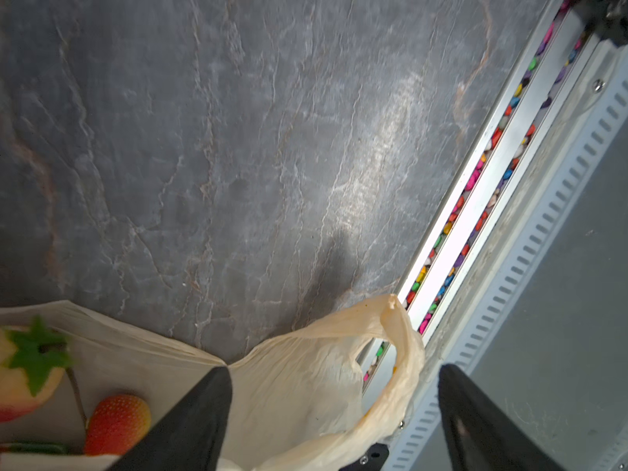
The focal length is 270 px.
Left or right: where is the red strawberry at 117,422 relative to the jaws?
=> Left
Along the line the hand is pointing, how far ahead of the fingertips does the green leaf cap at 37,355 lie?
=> 6.1 cm
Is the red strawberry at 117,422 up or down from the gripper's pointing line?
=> Down
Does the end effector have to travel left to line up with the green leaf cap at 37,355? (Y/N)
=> Y
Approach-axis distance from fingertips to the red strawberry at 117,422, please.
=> 5.5 cm
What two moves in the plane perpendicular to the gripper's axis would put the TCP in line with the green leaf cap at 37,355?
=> 18.8 cm to the left; 5.6 cm down
